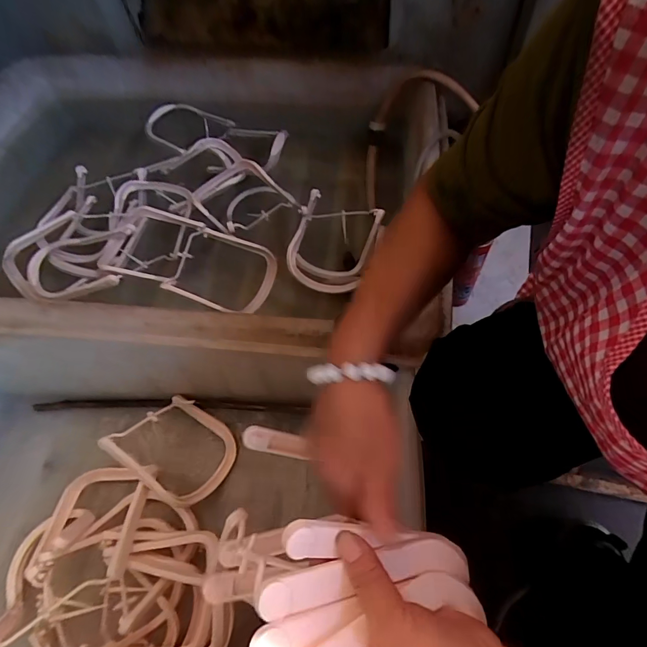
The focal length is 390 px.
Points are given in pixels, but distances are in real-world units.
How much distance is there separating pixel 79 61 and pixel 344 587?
1449mm

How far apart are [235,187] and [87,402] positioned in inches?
22.80

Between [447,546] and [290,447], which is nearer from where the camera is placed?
[447,546]

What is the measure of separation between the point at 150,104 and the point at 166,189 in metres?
0.467

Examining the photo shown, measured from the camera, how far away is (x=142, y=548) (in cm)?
61.1

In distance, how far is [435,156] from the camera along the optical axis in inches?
33.13

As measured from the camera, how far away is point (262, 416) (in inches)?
30.58

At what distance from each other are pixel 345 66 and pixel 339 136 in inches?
8.81

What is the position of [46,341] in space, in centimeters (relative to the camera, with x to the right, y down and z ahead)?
(-45.4, 3.0, 66.9)

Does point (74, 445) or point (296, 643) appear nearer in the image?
point (296, 643)

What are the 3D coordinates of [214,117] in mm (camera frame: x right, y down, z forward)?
(-298, -576, 1123)

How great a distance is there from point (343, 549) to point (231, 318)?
0.422 m

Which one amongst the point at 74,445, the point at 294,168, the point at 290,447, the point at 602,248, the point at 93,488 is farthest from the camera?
the point at 294,168

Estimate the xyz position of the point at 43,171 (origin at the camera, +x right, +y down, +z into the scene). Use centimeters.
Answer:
(-73.4, -40.0, 108.3)

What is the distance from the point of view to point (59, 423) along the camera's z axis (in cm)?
82.8

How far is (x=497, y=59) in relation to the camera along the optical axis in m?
1.205

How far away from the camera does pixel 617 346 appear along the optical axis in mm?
198

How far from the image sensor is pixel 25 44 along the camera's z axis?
1102 mm

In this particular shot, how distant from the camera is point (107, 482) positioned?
73.6 centimetres

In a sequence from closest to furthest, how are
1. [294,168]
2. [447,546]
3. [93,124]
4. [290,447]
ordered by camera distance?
[447,546] → [290,447] → [294,168] → [93,124]

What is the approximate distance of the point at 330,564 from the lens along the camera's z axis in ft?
0.843

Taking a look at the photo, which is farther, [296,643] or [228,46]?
[228,46]

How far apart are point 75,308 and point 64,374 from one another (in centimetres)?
19.1
